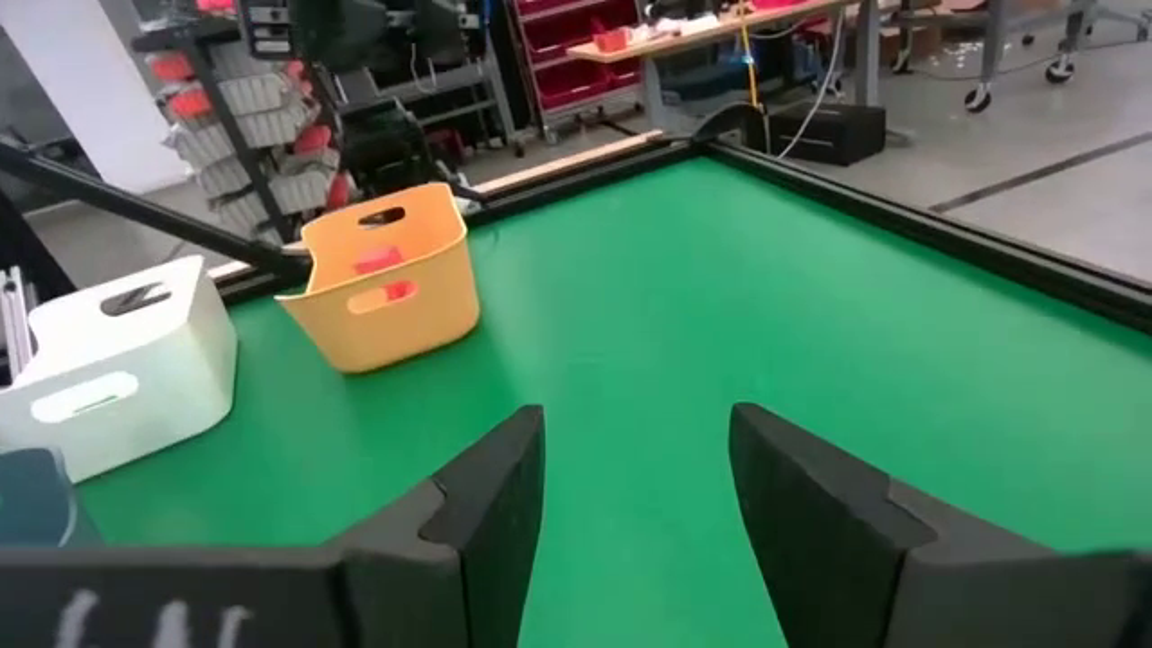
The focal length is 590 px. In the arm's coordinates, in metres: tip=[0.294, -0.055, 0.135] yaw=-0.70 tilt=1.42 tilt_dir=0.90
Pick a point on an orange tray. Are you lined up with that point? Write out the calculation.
Orange tray: at (387, 270)
Where the gripper would land if lowered vertically: below the picture
Offset right in the picture ≈ -0.154 m
Offset up in the picture ≈ 0.272 m
Picture right, in the arm's axes = (cos(yaw), sin(yaw)) = (cos(-0.70), sin(-0.70)) = (0.765, -0.644)
Picture up, in the arm's axes = (-sin(yaw), cos(yaw)) = (0.644, 0.765)
Move = offset right × picture right + offset up × picture up = -0.154 × (0.765, -0.644) + 0.272 × (0.644, 0.765) = (0.057, 0.307) m
New position = tip + move = (0.294, -0.055) + (0.057, 0.307) = (0.351, 0.252) m
Distance to move = √(0.057² + 0.307²) = 0.312 m
Lined up (within 0.02 m)? 0.312 ≥ 0.02, so no
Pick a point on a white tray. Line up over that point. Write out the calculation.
White tray: at (117, 362)
Where the gripper would land if lowered vertically: below the picture
Offset right in the picture ≈ -0.331 m
Offset up in the picture ≈ 0.228 m
Picture right, in the arm's axes = (cos(yaw), sin(yaw)) = (cos(-0.70), sin(-0.70)) = (0.765, -0.644)
Picture up, in the arm's axes = (-sin(yaw), cos(yaw)) = (0.644, 0.765)
Move = offset right × picture right + offset up × picture up = -0.331 × (0.765, -0.644) + 0.228 × (0.644, 0.765) = (-0.106, 0.388) m
New position = tip + move = (0.294, -0.055) + (-0.106, 0.388) = (0.188, 0.333) m
Distance to move = √((-0.106)² + 0.388²) = 0.402 m
Lined up before moving (within 0.02 m)? 0.402 ≥ 0.02, so no
